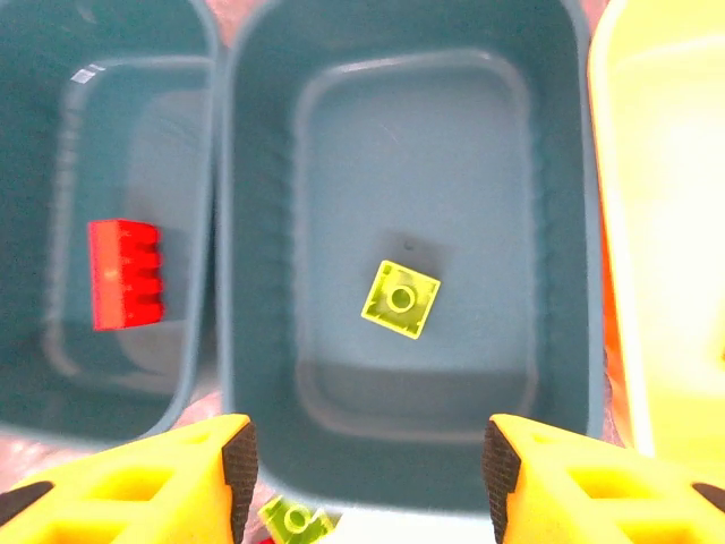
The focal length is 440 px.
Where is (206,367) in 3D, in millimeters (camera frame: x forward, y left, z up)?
(225, 82, -51)

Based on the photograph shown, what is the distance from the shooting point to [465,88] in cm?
24.7

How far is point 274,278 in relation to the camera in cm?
24.5

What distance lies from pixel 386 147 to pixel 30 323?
10.12 inches

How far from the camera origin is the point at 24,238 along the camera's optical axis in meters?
0.282

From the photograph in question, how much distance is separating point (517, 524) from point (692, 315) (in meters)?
0.201

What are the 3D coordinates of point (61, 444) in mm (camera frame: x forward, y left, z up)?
(221, 154, -89)

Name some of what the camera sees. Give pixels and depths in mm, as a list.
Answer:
- square green brick (400, 297): 233 mm

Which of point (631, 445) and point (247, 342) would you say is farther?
point (247, 342)

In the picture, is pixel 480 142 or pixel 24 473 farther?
pixel 24 473

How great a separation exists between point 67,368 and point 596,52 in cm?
34.8

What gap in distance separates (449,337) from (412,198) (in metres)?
0.080

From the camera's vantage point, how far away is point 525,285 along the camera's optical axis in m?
0.238

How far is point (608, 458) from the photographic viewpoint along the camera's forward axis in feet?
0.230

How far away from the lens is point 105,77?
0.296 meters

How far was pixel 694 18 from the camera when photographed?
0.198 m

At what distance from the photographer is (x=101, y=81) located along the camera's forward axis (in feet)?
0.973
